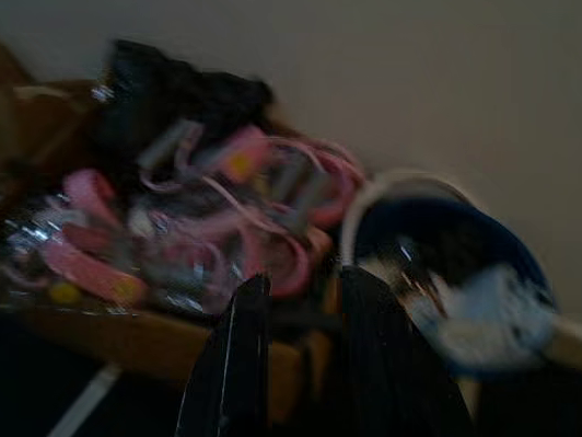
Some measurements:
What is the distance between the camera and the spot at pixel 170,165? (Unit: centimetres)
66.4 centimetres

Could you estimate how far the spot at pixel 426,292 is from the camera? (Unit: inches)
26.4 inches

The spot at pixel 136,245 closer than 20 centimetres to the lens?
No

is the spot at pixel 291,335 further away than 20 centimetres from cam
Yes

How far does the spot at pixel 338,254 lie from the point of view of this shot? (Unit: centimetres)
62.1 centimetres

